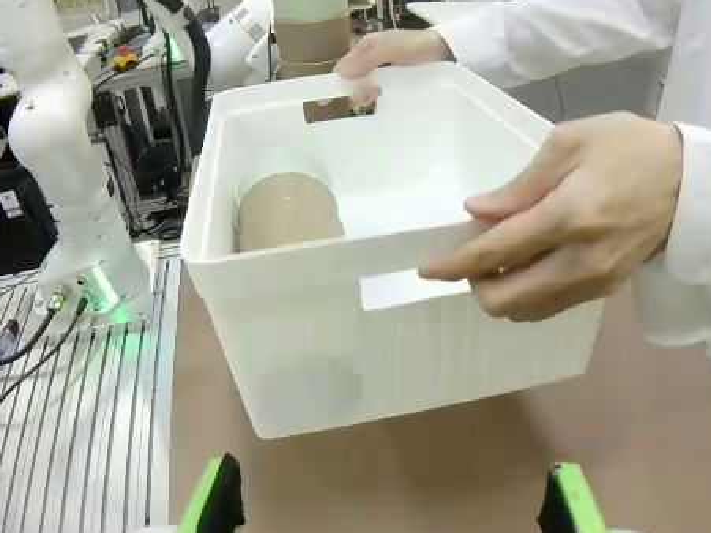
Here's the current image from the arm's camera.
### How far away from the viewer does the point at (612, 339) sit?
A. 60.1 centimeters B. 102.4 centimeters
A

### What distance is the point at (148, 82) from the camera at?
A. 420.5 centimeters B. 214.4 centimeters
B

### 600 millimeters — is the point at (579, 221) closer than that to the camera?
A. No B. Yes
B

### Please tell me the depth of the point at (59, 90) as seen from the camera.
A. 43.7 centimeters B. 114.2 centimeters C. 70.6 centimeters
C

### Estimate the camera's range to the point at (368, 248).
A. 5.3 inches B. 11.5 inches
B

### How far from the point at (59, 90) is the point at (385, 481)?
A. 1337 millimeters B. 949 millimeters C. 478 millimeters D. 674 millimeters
D

